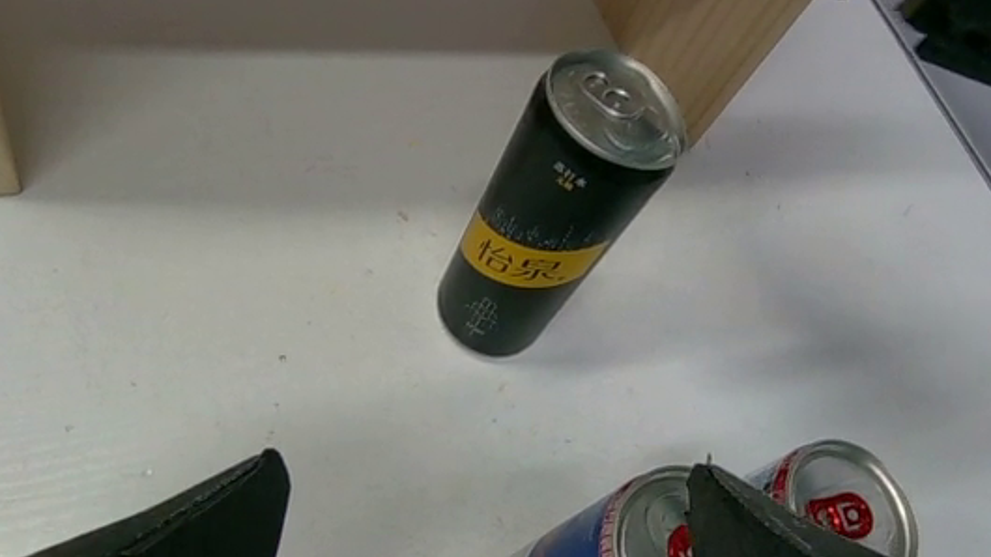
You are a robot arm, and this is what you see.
**Question:** Determine whether the can at 597,142 is wider than 3 cm. Answer yes or no.
**Answer:** yes

